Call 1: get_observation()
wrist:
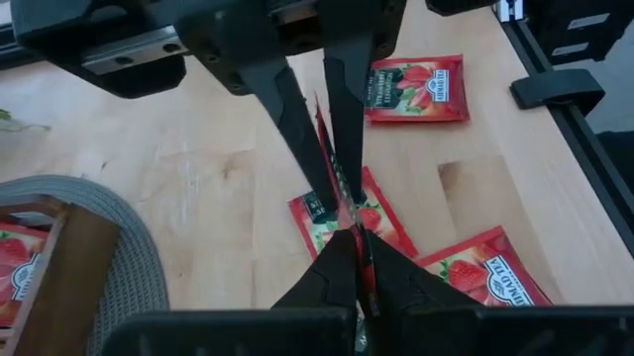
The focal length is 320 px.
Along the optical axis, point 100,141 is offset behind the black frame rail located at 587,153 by 10.2 cm.
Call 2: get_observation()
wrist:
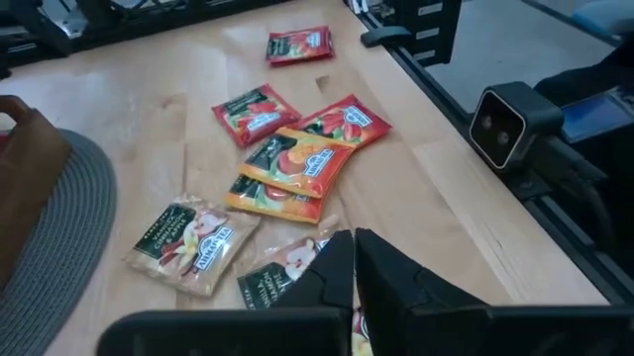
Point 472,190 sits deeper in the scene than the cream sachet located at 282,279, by 3.0 cm.
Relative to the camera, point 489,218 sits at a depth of 20.2 cm.
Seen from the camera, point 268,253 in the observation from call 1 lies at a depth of 22.6 cm.
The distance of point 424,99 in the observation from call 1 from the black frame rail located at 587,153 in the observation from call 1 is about 11.5 cm.
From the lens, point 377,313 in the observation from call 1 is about 7.7 cm away.
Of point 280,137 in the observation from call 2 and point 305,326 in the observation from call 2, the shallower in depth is point 305,326 in the observation from call 2.
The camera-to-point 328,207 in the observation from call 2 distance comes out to 22.6 cm.
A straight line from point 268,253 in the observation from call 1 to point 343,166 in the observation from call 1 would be 14.0 cm long.
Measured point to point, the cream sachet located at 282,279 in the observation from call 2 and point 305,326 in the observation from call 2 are 16.0 cm apart.
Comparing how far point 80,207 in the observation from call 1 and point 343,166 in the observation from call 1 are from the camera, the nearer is point 343,166 in the observation from call 1.
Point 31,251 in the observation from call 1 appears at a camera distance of 22.6 cm.
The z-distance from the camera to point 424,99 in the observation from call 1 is 25.2 cm.
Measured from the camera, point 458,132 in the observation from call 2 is 25.8 cm away.
